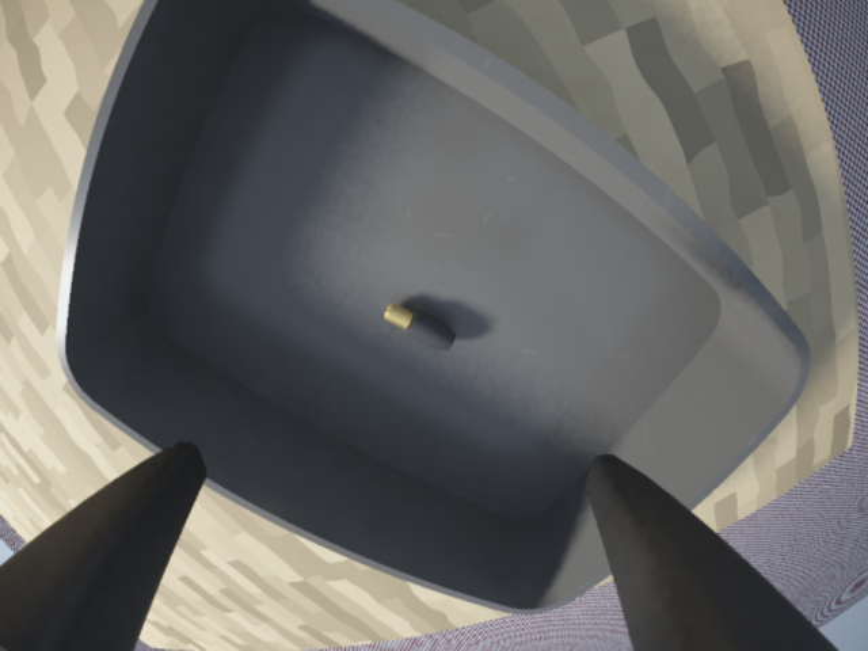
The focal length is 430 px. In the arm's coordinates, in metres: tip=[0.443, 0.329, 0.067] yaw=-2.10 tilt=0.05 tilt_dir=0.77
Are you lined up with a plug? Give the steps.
Plug: pixel (422, 327)
Where the gripper would land: (423, 299)
Gap right in the image: about 0.001 m
Gap up in the image: about -0.009 m
Image right, in the arm's axes = (cos(yaw), sin(yaw)) = (cos(-2.10), sin(-2.10)) = (-0.505, -0.863)
Image up, in the arm's axes = (-sin(yaw), cos(yaw)) = (0.863, -0.505)
Move = gap right * image right + gap up * image up = 0.001 * (-0.505, -0.863) + (-0.009) * (0.863, -0.505) = (-0.008, 0.004) m
Target = tip + move = (0.443, 0.329) + (-0.008, 0.004) = (0.435, 0.333) m
Distance to move = sqrt((-0.008)^2 + 0.004^2) = 0.009 m
Lined up (within 0.02 m)? 0.009 < 0.02, so yes
